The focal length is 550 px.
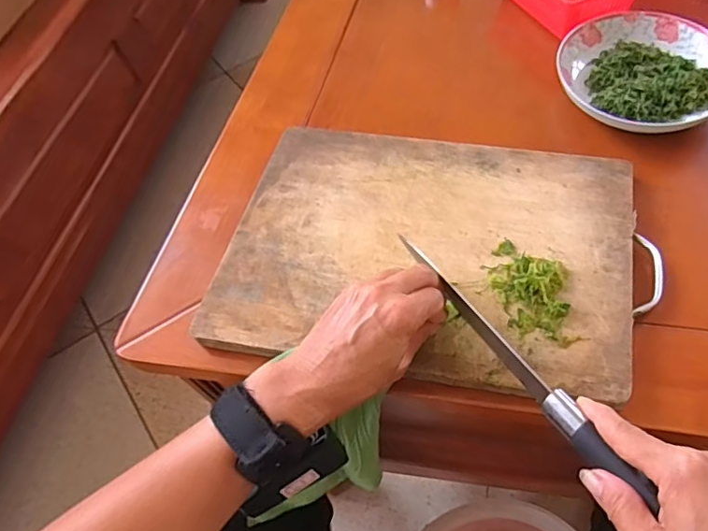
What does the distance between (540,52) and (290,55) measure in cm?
29.2

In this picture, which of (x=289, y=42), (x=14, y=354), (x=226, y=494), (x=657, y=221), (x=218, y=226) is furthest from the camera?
(x=14, y=354)

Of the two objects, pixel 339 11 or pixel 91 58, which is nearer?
pixel 339 11

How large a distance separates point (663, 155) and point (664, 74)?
3.74 inches

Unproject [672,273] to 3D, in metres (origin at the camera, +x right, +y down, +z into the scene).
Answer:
(0.269, 0.006, 0.422)

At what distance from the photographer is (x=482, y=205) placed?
18.71 inches

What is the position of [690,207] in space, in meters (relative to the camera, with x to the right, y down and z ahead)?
(0.304, -0.054, 0.451)

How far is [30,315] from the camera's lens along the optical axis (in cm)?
95.4

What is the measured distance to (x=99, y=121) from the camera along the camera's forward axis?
3.635ft

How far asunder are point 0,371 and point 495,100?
81.3 centimetres

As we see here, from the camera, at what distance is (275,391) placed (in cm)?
33.0

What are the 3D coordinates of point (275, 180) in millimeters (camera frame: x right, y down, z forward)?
(-68, -78, 532)

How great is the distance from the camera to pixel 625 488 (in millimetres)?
261

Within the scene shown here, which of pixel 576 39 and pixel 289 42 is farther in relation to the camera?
pixel 289 42

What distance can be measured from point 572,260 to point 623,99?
195mm

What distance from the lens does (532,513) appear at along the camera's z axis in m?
0.609

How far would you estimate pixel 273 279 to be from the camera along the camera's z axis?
1.533 feet

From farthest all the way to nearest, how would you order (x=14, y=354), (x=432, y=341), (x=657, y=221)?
(x=14, y=354), (x=657, y=221), (x=432, y=341)

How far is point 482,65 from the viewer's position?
0.626 m

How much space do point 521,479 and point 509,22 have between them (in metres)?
0.546

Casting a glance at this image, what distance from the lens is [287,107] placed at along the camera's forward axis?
0.621m

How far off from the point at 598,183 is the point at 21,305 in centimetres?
87.5

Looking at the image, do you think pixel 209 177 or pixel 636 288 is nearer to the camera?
pixel 636 288
